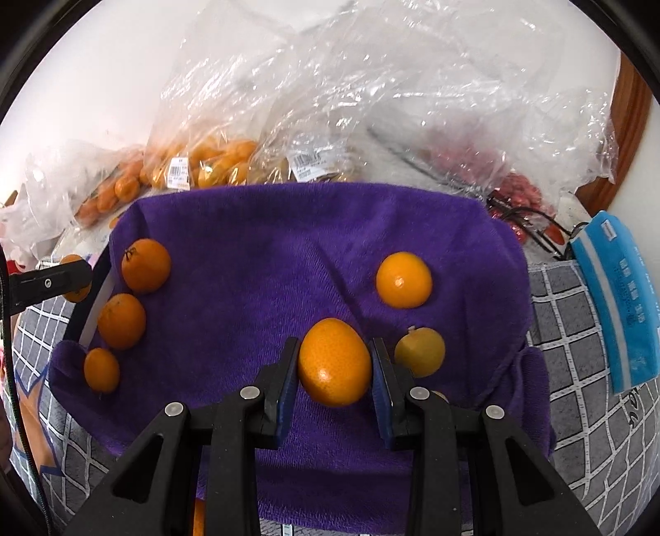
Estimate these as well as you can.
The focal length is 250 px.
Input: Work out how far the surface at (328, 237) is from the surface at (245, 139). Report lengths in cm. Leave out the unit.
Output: 16.4
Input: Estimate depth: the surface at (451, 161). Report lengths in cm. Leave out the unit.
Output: 17.6
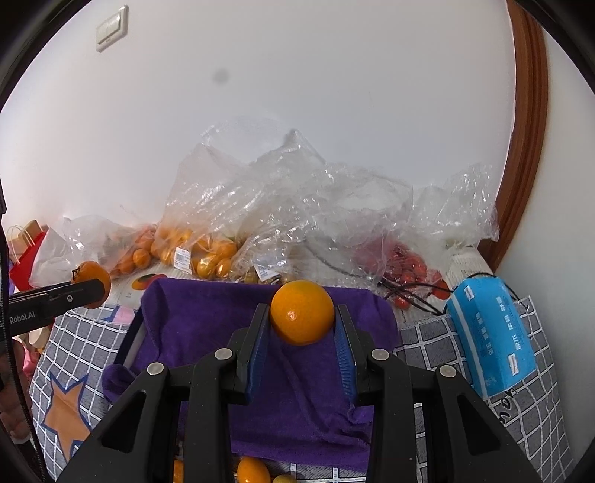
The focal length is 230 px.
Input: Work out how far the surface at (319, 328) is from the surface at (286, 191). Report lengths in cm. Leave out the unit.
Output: 21.2
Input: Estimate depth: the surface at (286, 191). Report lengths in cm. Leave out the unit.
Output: 28.3
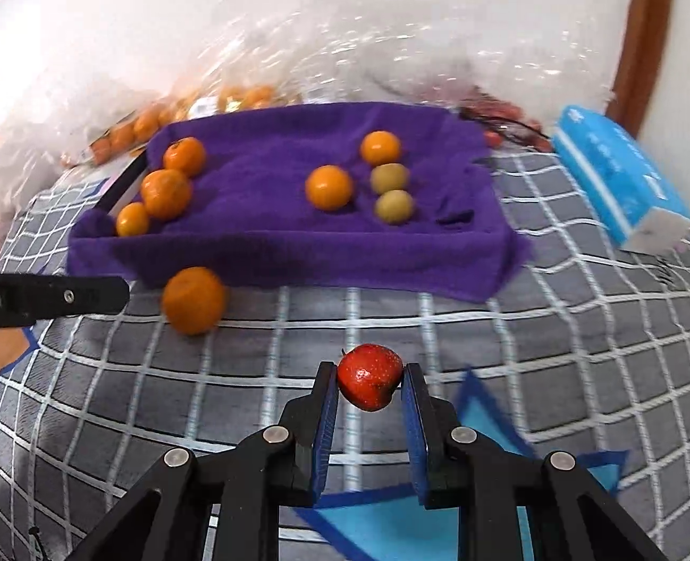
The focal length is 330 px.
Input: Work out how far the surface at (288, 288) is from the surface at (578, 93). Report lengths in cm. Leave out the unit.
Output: 44.4
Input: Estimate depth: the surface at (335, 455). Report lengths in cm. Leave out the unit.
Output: 13.6
